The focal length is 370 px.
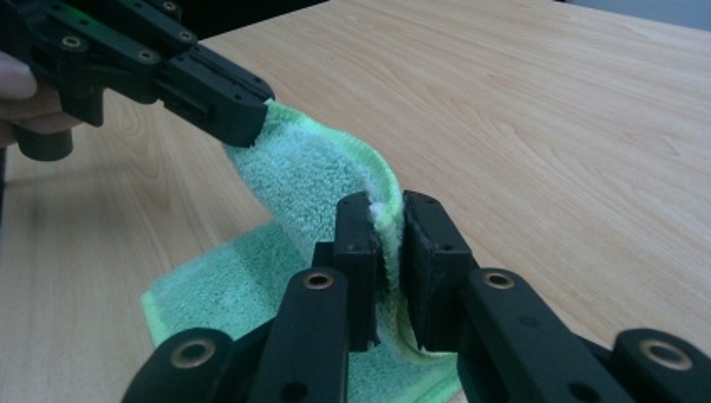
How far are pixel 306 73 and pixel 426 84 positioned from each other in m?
0.125

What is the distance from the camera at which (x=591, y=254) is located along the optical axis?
0.610 feet

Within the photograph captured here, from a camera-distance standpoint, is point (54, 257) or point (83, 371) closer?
point (83, 371)

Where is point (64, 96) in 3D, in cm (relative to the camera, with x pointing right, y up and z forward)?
(-12.3, 4.4, 15.4)

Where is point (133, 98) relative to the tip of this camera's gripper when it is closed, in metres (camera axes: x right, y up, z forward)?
(-0.096, 0.047, 0.031)

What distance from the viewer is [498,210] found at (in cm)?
21.4

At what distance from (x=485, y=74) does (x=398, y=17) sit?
0.189 m

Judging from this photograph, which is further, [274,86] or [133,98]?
[274,86]

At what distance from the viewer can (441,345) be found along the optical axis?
7.7 cm

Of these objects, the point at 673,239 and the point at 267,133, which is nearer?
the point at 267,133

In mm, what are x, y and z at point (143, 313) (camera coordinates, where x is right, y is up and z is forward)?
(-109, -58, 187)

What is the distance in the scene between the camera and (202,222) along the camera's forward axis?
0.758 ft

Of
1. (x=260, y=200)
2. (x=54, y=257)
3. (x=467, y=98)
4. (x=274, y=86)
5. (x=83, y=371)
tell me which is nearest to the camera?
(x=260, y=200)

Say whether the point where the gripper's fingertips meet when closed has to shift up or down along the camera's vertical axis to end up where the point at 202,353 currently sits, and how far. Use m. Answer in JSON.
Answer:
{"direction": "down", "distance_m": 0.017}

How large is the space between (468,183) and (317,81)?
0.642 feet

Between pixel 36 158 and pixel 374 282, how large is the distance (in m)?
0.222

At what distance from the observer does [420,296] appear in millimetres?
79

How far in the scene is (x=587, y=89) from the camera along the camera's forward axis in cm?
29.9

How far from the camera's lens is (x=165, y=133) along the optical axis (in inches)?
12.39

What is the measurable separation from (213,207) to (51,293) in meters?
0.098

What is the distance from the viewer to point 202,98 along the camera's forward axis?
0.142 m

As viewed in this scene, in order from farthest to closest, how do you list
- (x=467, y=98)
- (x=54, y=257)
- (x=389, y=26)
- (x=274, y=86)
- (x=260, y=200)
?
1. (x=389, y=26)
2. (x=274, y=86)
3. (x=467, y=98)
4. (x=54, y=257)
5. (x=260, y=200)

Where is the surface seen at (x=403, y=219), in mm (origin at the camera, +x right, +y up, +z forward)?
(12, -5, 93)

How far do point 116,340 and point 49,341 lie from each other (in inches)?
1.38

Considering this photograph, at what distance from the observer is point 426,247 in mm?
77

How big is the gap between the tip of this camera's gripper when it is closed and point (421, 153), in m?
0.157

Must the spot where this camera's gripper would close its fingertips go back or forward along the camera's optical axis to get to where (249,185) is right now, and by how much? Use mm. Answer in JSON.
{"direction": "forward", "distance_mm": 24}
